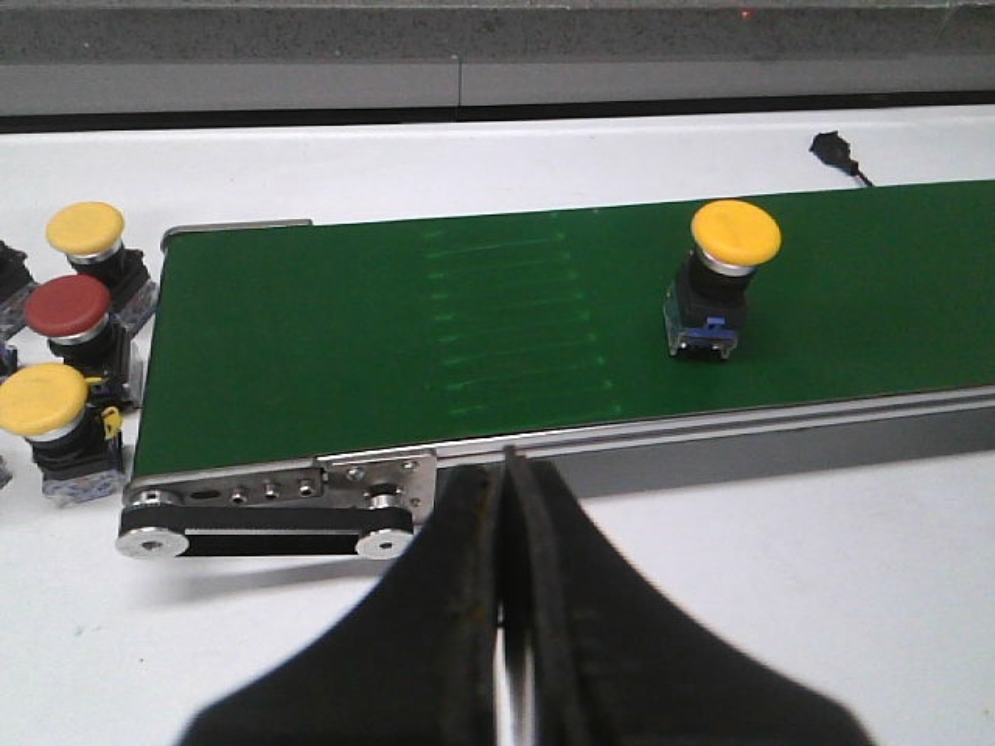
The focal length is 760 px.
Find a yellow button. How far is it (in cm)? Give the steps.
Location: (734, 232)
Edges: (692, 232), (779, 232)
Apparent size = 779 - 692 = 87 px
Physical size: about 3.8 cm
Depth = focal length * physical size / apparent size = 760 * 3.8 / 87 = 33.2 cm
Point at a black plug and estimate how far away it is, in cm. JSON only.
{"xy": [830, 148], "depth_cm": 61.5}
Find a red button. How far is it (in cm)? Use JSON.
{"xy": [70, 303], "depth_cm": 37.5}
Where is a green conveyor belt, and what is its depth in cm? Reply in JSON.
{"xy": [313, 341], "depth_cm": 37.9}
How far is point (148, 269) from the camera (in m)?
0.491
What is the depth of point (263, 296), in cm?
39.5
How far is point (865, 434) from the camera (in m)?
0.422
